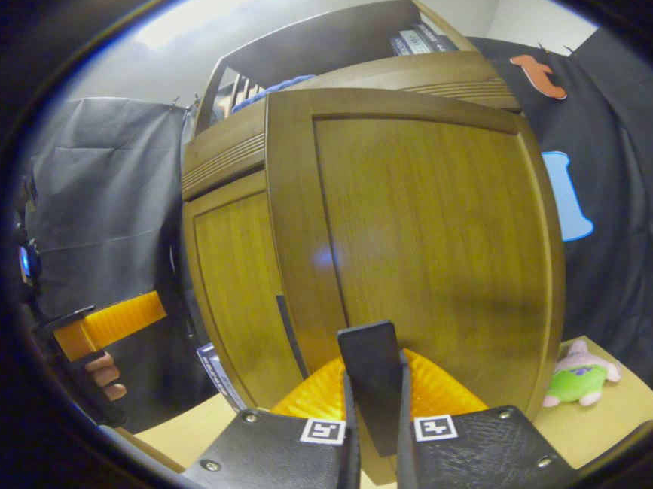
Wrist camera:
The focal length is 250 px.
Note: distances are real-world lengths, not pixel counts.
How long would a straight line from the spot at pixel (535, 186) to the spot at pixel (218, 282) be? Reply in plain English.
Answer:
Around 45.3 cm, point to point.
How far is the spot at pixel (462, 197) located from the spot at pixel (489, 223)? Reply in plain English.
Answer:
Estimated: 3.7 cm.
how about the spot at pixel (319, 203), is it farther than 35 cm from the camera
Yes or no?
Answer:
no
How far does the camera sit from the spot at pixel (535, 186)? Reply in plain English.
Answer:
17.2 cm from the camera.
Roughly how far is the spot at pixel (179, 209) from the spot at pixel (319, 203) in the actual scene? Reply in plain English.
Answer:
That's roughly 81.5 cm.
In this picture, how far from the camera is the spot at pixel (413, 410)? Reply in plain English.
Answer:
It's about 7.0 cm away.
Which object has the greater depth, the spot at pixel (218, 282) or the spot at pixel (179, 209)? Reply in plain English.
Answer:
Farther: the spot at pixel (179, 209)
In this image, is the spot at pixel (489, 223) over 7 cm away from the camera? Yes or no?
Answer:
yes
